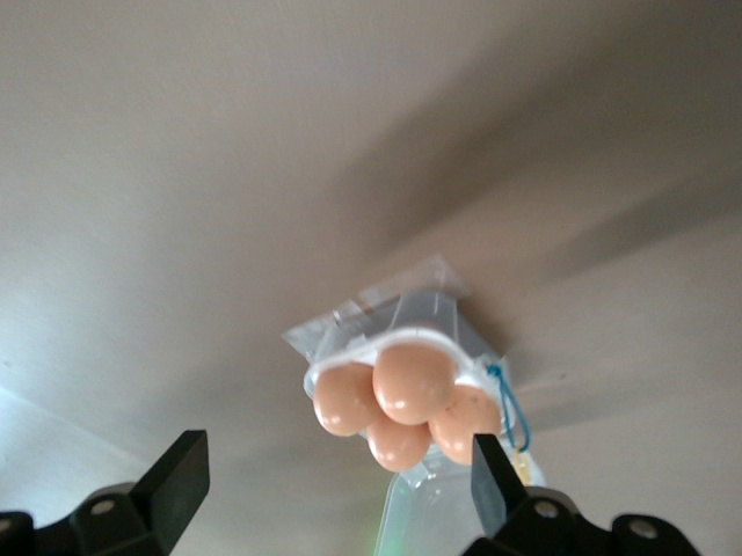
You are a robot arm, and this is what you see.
estimated width of the egg at 413,373: 1.6 inches
